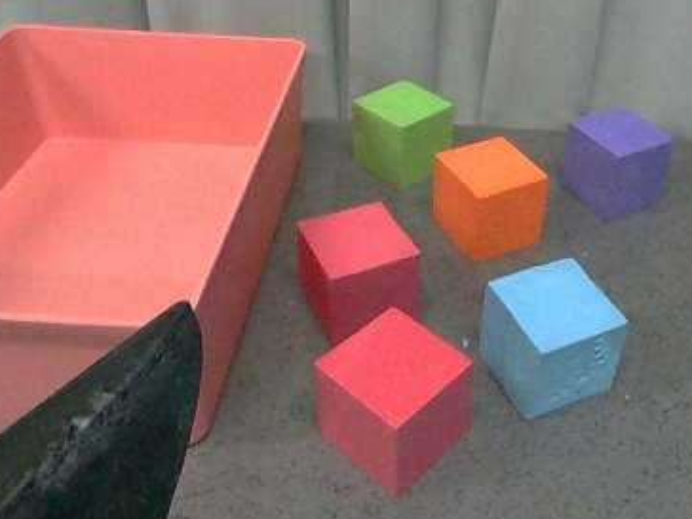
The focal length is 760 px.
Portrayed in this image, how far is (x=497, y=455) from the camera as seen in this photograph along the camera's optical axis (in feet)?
1.376

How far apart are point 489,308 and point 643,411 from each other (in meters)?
0.109

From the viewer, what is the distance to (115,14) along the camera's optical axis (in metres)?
0.710

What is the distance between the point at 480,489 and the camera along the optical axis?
0.403m

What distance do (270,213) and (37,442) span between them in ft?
1.564

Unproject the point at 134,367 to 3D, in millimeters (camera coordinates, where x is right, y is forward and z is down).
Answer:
(-23, 88, 12)

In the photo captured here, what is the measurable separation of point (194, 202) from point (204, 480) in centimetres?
26.1

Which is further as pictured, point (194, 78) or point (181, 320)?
point (194, 78)

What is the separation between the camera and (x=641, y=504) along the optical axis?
1.285 ft

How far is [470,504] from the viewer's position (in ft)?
1.302

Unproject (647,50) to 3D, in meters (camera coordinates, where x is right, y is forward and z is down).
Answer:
(0.269, 0.639, -0.187)

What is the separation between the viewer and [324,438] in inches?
17.03

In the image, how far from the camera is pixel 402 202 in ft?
2.015

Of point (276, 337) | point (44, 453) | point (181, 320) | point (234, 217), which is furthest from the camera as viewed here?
point (276, 337)

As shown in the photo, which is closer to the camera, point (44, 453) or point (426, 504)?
point (44, 453)

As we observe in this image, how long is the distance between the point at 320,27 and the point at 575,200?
10.80 inches

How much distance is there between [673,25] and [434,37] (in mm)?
211

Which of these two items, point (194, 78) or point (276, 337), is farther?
point (194, 78)

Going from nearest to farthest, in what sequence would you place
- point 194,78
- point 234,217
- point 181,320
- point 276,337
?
point 181,320, point 234,217, point 276,337, point 194,78

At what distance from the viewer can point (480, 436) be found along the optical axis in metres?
0.430

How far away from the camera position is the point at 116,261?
0.564 m

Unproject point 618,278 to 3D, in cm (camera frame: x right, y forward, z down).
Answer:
(19.7, 53.1, 1.4)

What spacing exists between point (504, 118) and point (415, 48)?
0.357 ft
